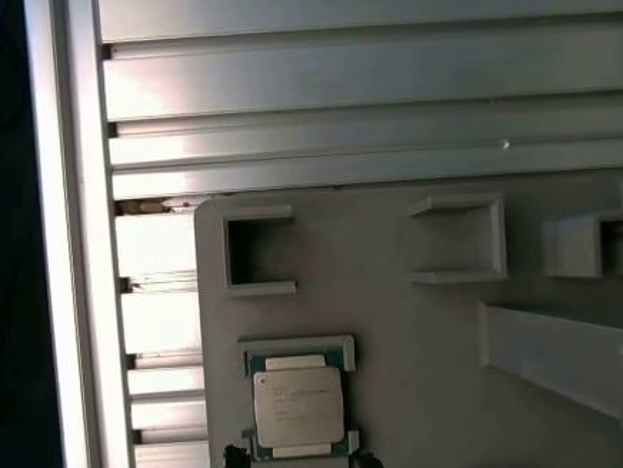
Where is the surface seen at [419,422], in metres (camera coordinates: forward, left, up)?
(0.287, -0.055, -0.097)

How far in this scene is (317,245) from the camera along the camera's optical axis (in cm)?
28.7

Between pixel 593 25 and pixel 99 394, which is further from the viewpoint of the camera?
pixel 593 25

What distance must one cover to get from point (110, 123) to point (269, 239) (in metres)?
0.10

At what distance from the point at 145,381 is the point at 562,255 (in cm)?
21.7

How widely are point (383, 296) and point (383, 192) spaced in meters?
0.05

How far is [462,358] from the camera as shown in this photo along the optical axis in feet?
0.95

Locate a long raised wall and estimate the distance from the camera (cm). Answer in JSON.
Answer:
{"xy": [560, 354], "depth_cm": 21.5}

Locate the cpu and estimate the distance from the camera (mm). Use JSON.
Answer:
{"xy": [302, 410], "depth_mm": 267}

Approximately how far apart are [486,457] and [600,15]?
235mm

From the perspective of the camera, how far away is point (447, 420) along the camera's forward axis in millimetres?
288

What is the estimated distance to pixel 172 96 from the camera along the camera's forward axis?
291 millimetres

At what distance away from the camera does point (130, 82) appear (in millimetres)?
290

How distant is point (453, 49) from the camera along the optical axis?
0.994 ft

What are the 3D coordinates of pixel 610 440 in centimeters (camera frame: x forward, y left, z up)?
(29.5, -15.6, -10.7)

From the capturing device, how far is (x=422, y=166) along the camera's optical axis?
299mm

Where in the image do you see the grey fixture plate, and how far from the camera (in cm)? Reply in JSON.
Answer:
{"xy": [417, 407], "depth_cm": 28.7}

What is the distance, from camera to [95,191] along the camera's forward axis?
0.939ft

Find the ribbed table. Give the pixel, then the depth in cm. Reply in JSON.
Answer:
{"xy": [389, 62], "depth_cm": 30.0}

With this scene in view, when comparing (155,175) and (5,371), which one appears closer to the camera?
(155,175)
